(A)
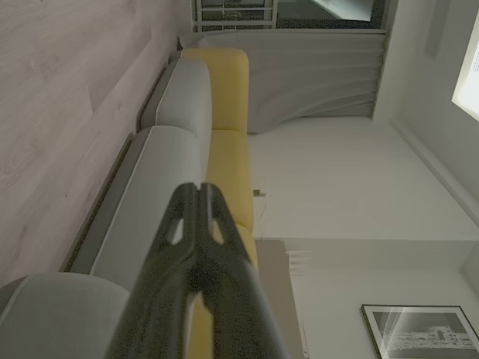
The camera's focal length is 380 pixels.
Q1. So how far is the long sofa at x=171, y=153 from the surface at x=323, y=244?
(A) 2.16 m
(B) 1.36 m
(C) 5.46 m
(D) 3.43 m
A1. B

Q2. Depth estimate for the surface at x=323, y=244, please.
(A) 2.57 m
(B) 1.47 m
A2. A

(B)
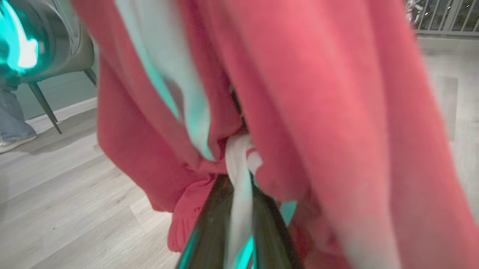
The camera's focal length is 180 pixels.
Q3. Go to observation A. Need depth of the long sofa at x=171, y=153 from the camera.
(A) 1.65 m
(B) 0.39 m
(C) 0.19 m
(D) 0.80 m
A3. A

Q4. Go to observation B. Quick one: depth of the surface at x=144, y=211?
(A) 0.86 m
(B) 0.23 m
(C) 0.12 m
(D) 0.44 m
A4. A

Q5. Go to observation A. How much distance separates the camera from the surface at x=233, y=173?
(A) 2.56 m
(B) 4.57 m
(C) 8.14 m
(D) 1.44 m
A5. A

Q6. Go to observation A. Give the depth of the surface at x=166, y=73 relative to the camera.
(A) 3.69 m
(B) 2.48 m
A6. B

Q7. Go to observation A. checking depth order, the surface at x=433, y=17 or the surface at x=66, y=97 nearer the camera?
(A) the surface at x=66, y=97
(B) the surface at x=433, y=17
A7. A

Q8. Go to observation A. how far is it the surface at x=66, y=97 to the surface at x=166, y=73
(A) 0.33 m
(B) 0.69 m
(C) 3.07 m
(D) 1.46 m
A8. D

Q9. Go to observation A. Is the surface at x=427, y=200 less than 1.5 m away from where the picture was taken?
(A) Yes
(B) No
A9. B

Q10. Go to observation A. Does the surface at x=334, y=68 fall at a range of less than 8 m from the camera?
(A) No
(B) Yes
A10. B

